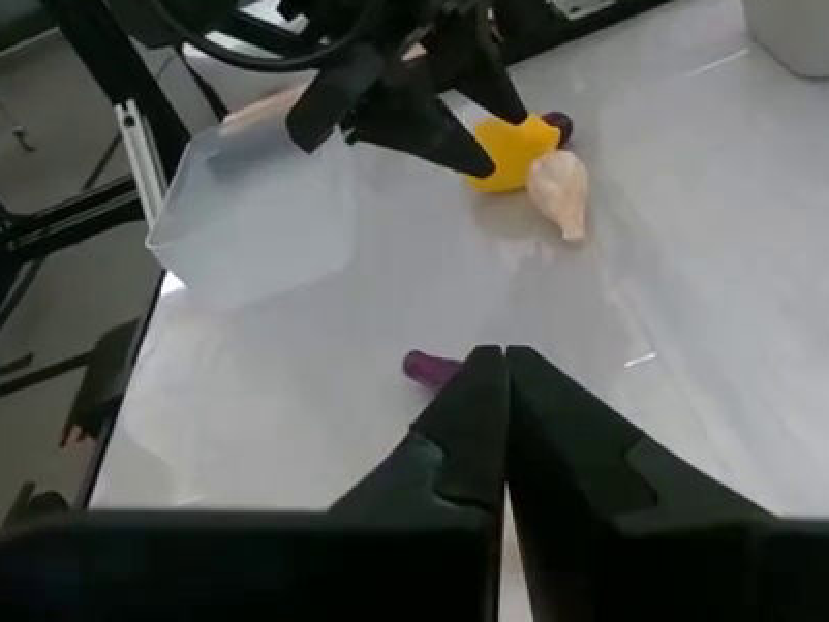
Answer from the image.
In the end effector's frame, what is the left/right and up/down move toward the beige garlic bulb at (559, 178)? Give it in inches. right: 2.3 in; down: 1.7 in
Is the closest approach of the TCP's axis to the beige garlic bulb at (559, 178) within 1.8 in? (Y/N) N
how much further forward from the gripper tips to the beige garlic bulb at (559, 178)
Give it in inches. 11.5 in
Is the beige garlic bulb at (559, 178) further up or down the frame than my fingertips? up
